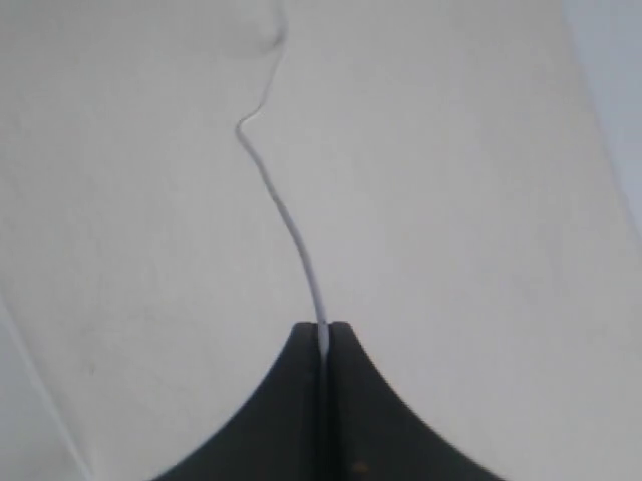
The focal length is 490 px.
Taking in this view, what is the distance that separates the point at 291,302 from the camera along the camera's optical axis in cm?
24.5

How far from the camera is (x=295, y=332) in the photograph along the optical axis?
0.109m

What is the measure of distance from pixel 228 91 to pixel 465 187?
15.8cm

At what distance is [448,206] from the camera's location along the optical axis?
0.986 ft

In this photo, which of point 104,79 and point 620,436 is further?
point 620,436

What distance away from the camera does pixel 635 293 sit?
376 mm

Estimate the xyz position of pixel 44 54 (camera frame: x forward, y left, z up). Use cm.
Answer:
(20.5, 11.3, 6.8)

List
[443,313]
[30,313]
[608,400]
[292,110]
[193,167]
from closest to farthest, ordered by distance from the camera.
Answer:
1. [30,313]
2. [193,167]
3. [292,110]
4. [443,313]
5. [608,400]

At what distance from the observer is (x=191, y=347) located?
221 mm

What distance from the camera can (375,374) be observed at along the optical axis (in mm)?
91

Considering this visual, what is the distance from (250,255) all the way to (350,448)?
0.175 m

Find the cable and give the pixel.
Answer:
(300, 252)

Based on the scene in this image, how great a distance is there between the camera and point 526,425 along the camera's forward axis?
30.8 centimetres

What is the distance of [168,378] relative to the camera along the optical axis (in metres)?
0.216

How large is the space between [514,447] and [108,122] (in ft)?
0.946

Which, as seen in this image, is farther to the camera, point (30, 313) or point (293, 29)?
point (293, 29)

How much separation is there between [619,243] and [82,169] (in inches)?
14.42

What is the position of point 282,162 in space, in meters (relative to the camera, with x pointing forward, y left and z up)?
(0.251, 0.019, 0.030)
